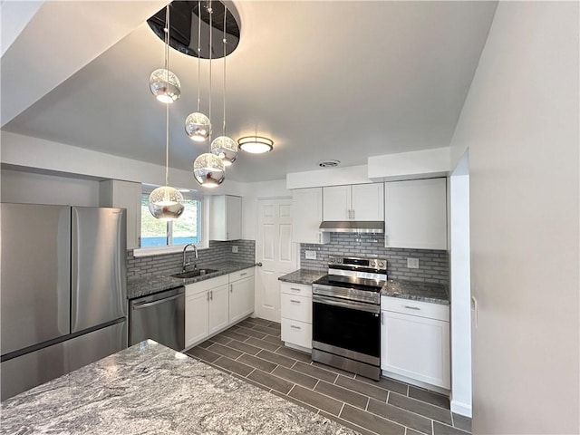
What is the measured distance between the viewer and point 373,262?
311 centimetres

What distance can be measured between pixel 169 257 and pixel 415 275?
332 centimetres

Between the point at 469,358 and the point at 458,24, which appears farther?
the point at 469,358

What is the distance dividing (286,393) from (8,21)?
2.90 metres

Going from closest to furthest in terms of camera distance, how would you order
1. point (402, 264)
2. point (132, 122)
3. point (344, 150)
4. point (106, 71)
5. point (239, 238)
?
point (106, 71), point (132, 122), point (344, 150), point (402, 264), point (239, 238)

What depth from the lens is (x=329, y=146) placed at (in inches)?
89.7

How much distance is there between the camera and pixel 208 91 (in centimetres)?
131

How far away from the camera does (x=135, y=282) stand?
2926 millimetres

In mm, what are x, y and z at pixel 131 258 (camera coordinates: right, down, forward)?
(-1977, 516, 2961)

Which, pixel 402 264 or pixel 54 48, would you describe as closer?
pixel 54 48

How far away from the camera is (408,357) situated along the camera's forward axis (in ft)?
7.76

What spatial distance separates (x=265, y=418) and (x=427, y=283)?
256 cm

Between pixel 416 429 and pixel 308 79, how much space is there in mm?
2633

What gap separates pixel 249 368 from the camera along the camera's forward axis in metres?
2.68

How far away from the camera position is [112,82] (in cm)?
124

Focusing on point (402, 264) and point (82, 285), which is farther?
point (402, 264)

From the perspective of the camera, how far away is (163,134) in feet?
6.47

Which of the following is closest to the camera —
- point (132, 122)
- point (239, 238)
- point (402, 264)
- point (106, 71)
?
point (106, 71)

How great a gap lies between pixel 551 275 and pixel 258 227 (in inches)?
152

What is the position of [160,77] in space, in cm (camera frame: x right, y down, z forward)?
(-47, -51, 86)

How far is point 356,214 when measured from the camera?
3.03 meters

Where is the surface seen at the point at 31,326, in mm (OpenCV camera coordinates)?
(-1893, 799, 1732)

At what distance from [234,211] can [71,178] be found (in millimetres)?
2148
